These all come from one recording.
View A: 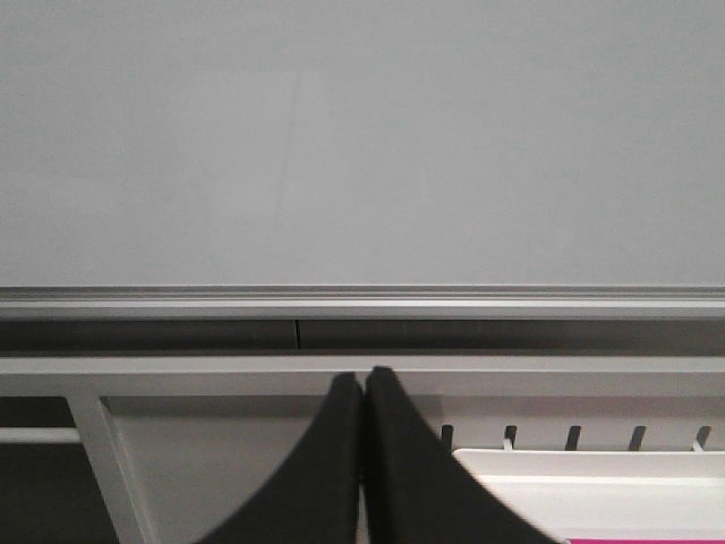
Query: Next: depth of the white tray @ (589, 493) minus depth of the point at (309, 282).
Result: 5.4 centimetres
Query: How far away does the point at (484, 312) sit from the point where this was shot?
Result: 30.6 centimetres
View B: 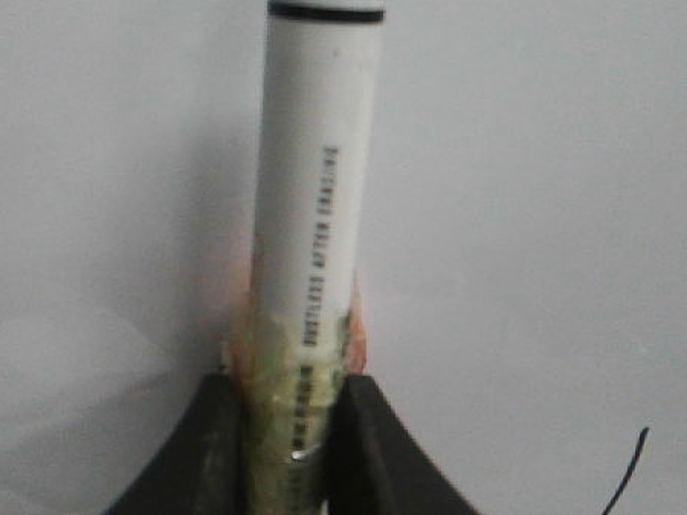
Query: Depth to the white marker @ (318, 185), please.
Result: 9.2 centimetres
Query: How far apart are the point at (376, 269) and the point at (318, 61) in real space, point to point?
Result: 6.1 centimetres
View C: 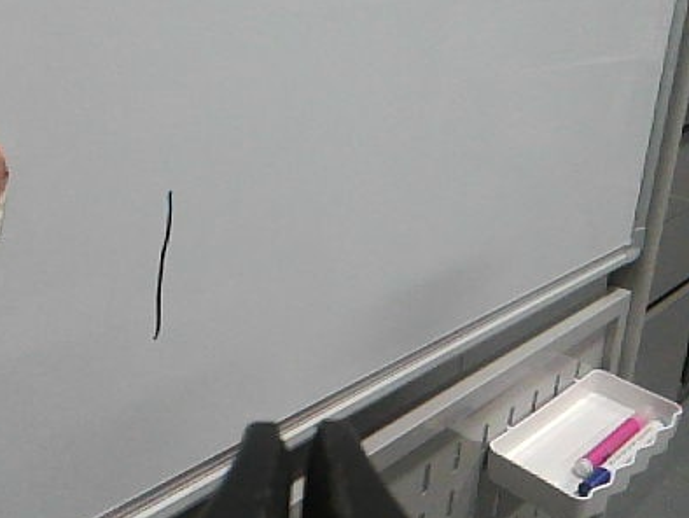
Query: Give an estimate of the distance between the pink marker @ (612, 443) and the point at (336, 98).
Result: 44.5 centimetres
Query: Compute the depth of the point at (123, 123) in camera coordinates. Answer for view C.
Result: 31.4 centimetres
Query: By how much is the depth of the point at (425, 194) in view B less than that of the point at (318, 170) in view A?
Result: 12.9 centimetres
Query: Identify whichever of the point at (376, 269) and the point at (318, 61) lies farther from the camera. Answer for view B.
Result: the point at (376, 269)
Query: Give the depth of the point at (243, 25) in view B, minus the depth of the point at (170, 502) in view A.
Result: -28.3 centimetres
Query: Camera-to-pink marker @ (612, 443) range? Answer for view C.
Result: 72.3 centimetres
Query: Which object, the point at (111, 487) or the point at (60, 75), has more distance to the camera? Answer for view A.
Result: the point at (111, 487)
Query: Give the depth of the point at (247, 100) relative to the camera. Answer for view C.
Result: 36.2 centimetres
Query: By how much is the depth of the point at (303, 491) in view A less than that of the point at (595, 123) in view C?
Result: 57.5 centimetres
